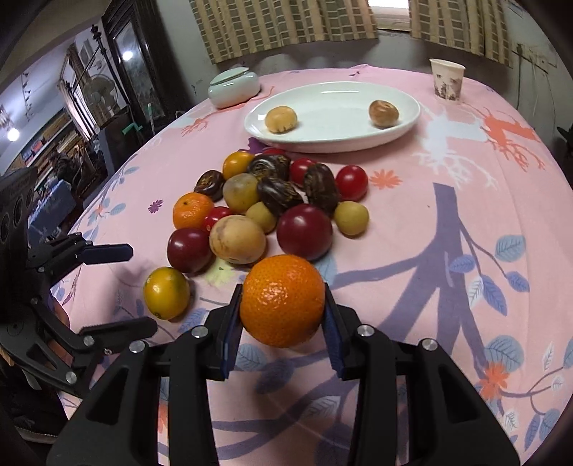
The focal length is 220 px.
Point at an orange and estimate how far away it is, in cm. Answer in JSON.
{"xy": [281, 309], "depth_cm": 8.6}
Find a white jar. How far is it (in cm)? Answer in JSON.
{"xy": [231, 88], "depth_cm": 43.9}
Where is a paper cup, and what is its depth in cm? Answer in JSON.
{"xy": [442, 80], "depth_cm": 24.3}
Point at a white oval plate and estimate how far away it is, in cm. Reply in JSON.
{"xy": [335, 122], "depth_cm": 28.2}
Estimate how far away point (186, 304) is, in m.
0.152
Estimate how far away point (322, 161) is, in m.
0.230
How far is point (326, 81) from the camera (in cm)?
42.8
